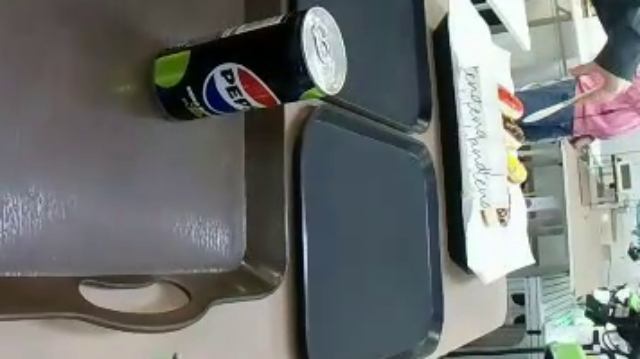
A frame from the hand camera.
Please check if the can located at (275, 61)'s width goes beyond 4 inches.
A) Yes
B) No
Answer: B
How long do you think the can located at (275, 61) is?
A) 4.7 inches
B) 7.5 inches
C) 3.0 inches
Answer: A
